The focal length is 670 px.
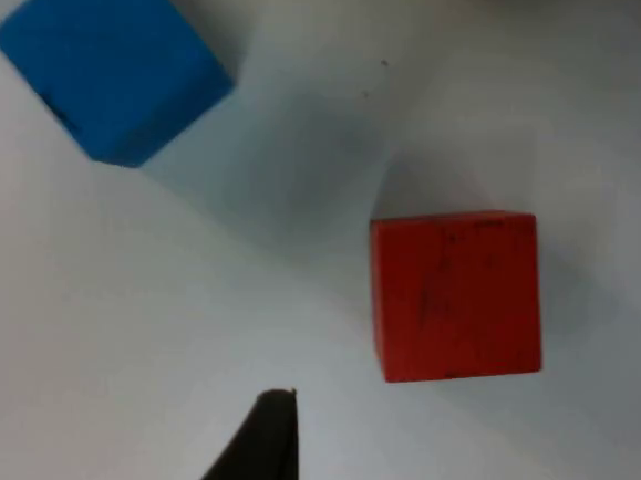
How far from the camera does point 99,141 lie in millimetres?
206

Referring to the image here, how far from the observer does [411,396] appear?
25.7cm

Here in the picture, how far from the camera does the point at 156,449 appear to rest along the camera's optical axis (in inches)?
10.14

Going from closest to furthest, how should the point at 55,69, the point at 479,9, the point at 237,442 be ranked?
the point at 237,442, the point at 55,69, the point at 479,9

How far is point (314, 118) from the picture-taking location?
25.4cm

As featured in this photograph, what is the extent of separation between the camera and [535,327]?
0.21m

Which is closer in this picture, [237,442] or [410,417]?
[237,442]

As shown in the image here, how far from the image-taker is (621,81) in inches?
9.97

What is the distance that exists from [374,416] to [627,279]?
109 millimetres

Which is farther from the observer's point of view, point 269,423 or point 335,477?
point 335,477

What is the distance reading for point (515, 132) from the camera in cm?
25.4

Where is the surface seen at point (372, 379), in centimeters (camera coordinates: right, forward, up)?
(2.0, 25.7, -5.4)

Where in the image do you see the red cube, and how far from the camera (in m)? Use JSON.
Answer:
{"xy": [455, 298], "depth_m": 0.208}

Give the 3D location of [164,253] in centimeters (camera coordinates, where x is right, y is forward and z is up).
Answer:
(-5.9, 25.5, -0.5)

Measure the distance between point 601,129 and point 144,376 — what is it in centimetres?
19.5

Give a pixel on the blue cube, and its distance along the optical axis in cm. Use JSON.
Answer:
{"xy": [106, 65], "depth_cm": 20.5}

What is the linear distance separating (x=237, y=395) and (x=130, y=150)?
0.327ft

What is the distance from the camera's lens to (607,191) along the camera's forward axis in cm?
25.5

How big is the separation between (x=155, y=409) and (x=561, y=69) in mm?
199
